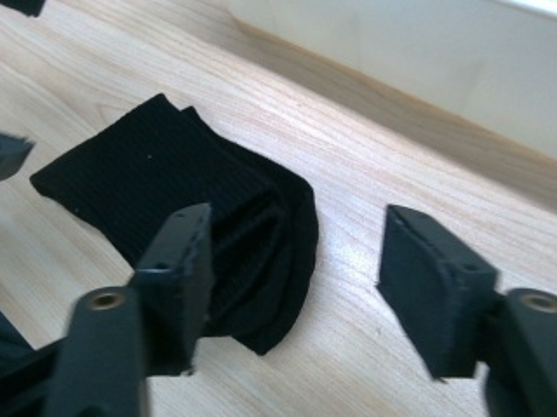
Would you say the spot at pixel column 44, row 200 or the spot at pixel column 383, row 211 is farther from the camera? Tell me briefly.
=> The spot at pixel column 44, row 200 lies farther out.
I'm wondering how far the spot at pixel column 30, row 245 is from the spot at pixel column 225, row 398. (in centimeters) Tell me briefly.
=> 15 centimetres or so.
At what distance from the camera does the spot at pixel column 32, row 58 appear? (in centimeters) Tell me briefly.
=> That's 28 centimetres.
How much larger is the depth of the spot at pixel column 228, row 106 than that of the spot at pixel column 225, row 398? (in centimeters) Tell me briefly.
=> Something like 6 centimetres.
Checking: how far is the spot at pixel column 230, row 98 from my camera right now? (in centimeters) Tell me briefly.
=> Roughly 23 centimetres.
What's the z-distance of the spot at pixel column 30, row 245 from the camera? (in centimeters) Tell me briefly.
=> 21 centimetres or so.
